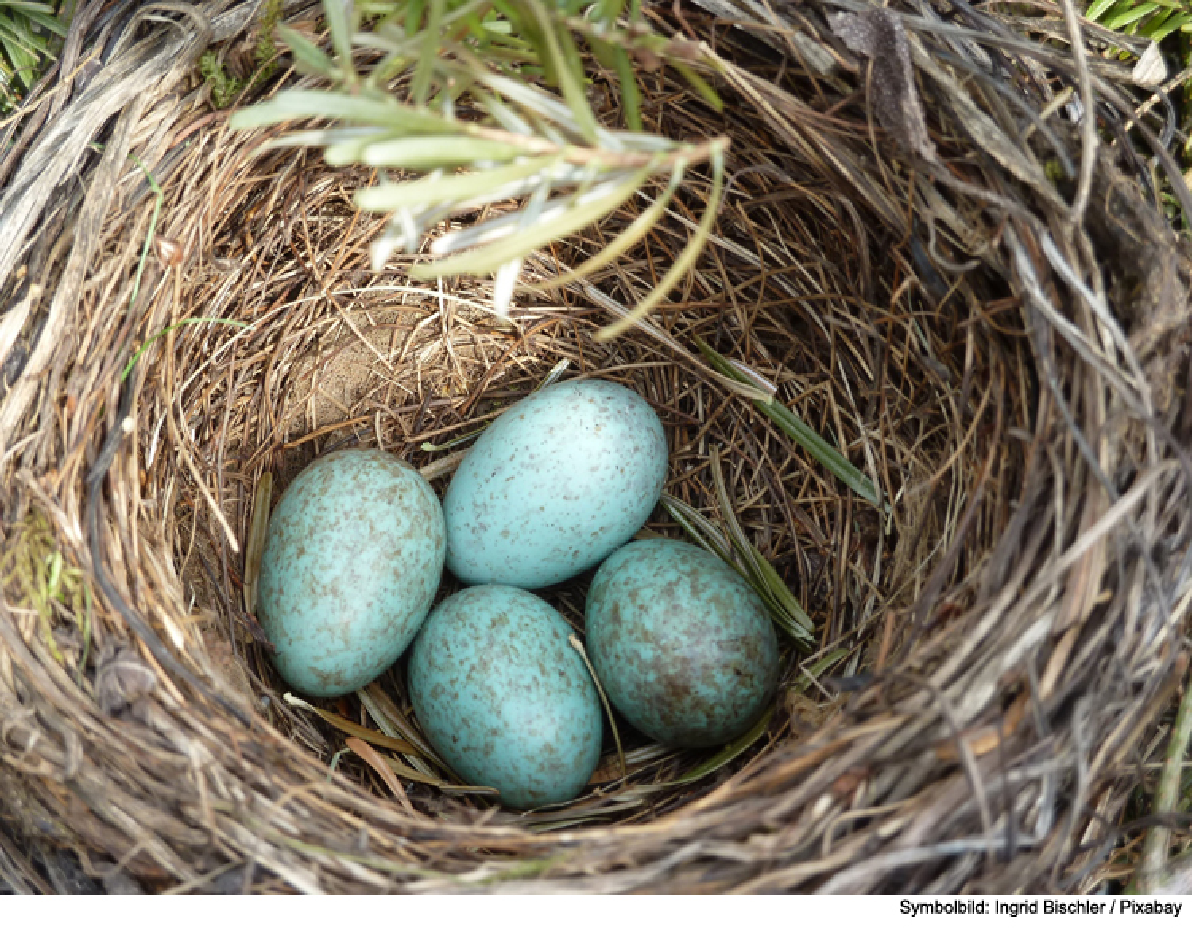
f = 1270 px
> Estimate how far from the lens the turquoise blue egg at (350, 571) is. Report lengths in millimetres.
146 millimetres
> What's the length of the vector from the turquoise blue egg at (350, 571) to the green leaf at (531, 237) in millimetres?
56 millimetres
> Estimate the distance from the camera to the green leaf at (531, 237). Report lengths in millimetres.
105 millimetres
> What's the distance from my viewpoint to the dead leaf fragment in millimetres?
133 millimetres
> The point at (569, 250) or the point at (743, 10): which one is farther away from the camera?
the point at (569, 250)
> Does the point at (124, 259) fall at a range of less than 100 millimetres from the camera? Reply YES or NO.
NO
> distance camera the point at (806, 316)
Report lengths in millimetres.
157 millimetres
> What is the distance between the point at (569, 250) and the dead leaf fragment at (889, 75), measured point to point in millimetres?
50 millimetres
